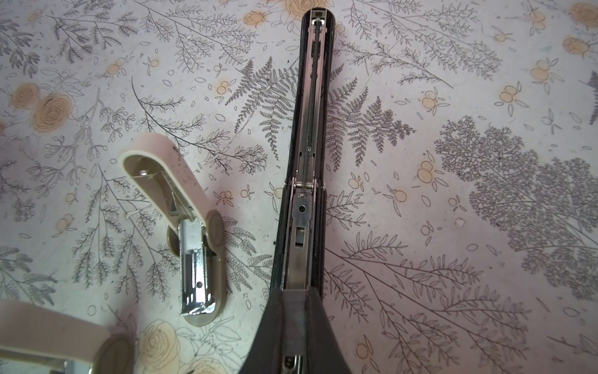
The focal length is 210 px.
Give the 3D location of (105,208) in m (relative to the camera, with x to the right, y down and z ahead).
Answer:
(-0.151, 0.020, 0.166)

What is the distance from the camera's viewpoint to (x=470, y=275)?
0.135m

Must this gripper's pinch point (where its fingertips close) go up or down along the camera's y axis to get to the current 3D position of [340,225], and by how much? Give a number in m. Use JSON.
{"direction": "up", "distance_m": 0.022}

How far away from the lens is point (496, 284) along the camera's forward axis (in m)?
0.133

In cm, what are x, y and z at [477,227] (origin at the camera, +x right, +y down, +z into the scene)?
(12.5, 2.9, 14.3)

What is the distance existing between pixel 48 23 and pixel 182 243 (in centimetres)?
30.2

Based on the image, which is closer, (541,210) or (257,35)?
(541,210)

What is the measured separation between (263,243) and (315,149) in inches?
2.83

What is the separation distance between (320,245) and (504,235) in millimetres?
125

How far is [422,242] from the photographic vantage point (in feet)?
0.468

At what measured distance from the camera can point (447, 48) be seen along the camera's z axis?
0.611ft

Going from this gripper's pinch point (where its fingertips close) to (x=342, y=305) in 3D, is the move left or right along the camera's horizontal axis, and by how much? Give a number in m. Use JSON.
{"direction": "right", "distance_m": 0.032}

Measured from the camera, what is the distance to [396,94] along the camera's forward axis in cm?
17.7

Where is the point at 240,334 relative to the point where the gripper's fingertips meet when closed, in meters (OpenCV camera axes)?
(-0.034, 0.042, 0.040)

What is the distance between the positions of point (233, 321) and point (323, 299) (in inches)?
2.37

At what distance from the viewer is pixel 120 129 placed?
18.6 centimetres

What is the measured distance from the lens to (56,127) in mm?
191

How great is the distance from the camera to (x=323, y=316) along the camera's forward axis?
0.246 feet

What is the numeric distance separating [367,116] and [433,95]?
5.8 centimetres

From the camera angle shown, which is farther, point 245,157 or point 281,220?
point 245,157

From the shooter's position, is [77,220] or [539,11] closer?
[77,220]

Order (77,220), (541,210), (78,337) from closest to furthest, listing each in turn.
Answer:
(78,337), (541,210), (77,220)

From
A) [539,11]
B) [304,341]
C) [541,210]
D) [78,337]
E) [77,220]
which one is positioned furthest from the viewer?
[539,11]

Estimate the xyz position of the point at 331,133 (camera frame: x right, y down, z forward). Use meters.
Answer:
(0.029, -0.037, 0.171)

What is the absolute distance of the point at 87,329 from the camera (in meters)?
0.114

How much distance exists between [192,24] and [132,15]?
0.073 meters

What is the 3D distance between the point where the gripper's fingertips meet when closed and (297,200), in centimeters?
5.2
